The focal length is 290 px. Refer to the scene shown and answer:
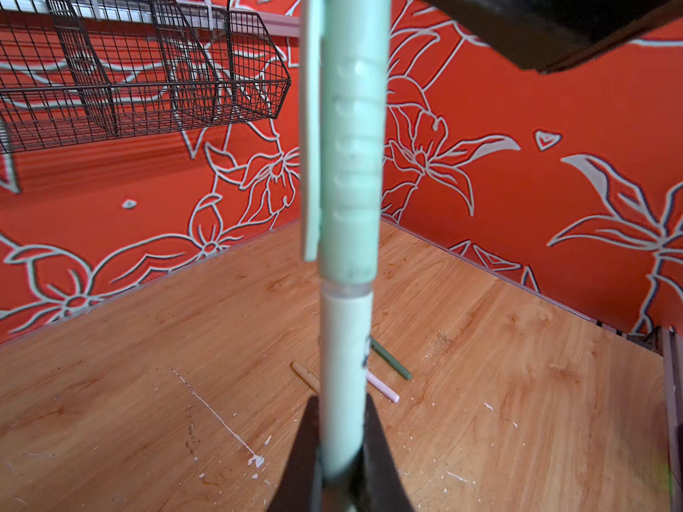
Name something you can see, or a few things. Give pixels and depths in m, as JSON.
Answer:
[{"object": "pale green pen", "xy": [345, 346], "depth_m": 0.063}]

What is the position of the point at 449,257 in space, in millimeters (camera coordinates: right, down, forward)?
(246, 0, 666)

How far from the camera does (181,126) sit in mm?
380

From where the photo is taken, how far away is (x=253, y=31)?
0.475 metres

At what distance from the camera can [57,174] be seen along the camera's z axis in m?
0.391

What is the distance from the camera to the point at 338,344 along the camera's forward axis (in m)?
0.063

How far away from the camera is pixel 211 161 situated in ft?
1.791

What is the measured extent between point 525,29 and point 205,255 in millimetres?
644

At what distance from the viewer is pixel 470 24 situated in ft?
0.266

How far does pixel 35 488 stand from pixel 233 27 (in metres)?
0.597

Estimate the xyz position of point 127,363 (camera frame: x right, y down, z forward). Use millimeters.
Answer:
(-298, 139, 396)

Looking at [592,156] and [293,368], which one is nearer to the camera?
[293,368]

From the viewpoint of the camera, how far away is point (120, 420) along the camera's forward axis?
34.0cm

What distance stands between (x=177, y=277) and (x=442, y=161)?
2.072 ft

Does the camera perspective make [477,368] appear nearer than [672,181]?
Yes

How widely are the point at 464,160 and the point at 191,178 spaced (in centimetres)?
58.6

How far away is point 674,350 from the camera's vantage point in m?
0.507

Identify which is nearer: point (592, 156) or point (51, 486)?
point (51, 486)
